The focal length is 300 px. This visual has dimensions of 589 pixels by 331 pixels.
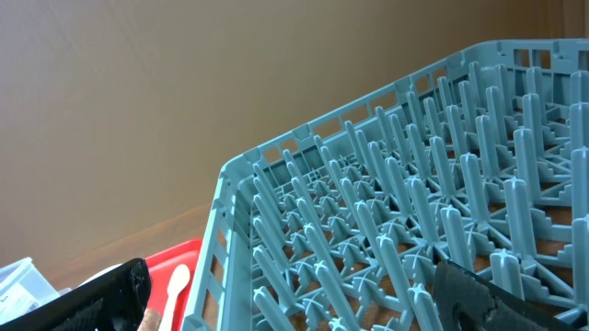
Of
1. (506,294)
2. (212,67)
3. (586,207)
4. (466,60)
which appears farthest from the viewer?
(212,67)

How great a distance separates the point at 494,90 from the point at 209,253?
0.39 m

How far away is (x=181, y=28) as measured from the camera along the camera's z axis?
1.756ft

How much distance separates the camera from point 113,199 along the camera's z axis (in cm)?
66.5

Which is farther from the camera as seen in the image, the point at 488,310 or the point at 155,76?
the point at 155,76

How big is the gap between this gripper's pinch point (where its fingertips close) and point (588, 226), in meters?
0.21

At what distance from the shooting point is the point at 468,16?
542 millimetres

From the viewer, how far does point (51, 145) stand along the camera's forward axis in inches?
24.04

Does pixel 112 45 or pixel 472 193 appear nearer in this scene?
pixel 472 193

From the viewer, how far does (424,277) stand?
0.28 meters

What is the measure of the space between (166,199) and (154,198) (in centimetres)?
2.6

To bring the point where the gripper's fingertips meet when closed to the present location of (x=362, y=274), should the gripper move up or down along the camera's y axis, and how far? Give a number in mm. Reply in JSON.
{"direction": "down", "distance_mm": 78}

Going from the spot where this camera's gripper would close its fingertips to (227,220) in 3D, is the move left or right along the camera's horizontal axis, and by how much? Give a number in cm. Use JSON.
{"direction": "left", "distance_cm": 8.6}

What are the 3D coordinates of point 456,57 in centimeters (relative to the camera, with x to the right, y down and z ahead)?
(28.2, -18.3, 50.5)

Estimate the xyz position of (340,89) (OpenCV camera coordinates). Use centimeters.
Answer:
(9.7, -14.7, 58.8)

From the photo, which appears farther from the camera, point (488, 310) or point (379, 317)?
point (379, 317)

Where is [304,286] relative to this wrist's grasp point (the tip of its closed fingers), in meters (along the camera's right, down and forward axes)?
(0.014, 0.098, 0.230)

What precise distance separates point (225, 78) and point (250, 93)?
0.05m

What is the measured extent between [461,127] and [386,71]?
0.800 ft

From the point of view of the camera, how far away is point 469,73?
47.3 centimetres

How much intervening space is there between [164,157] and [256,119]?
0.703 ft

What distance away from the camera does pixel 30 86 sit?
56.3 centimetres

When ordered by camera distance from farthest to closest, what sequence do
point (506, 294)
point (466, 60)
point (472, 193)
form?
point (466, 60) > point (472, 193) > point (506, 294)

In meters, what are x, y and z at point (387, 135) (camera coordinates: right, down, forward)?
(0.155, -0.047, 0.481)

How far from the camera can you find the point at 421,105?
1.676 feet

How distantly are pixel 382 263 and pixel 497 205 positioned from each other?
0.14 metres

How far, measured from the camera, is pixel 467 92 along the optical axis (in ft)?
1.37
